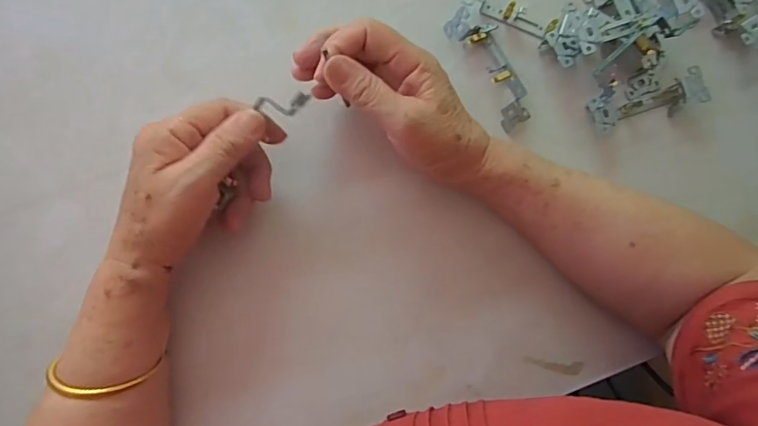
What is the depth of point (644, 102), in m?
0.390
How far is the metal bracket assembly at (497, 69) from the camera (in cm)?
39.3
